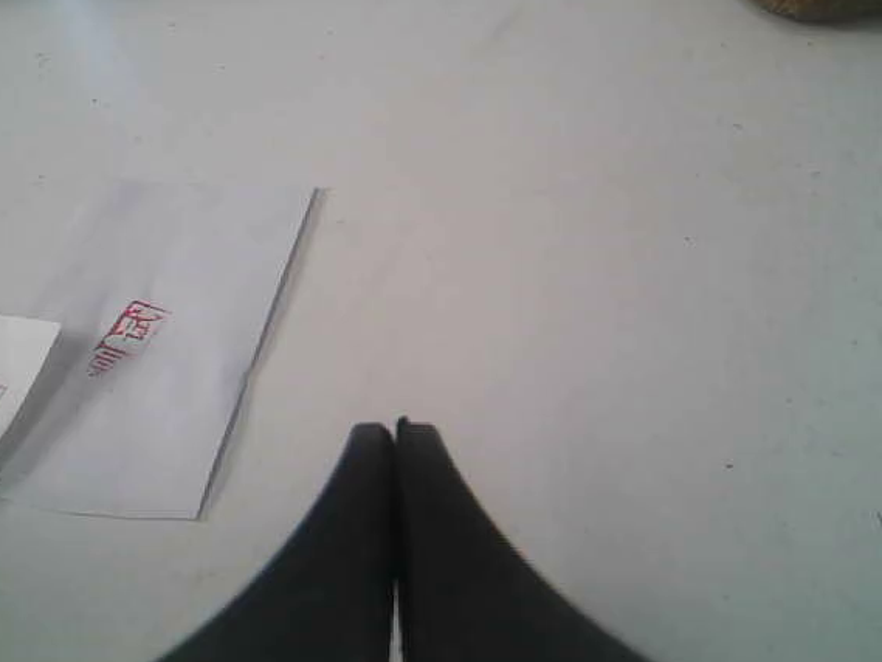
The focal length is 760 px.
### Along the approach direction, how far is the red stamp located at 140,320 past the fingertips?
The red stamp located at 140,320: 0.164 m.

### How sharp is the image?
Somewhat soft and grainy.

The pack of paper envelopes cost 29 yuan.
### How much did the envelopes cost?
The pack of envelopes cost 29 yuan.

### how much to nudge the hand left or right for the red stamp located at 140,320
0.093 m left.

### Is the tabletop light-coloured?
Yes, the surface is a pale whitish colour.

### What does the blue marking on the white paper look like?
The marking is red, not blue; it looks like boxed characters.

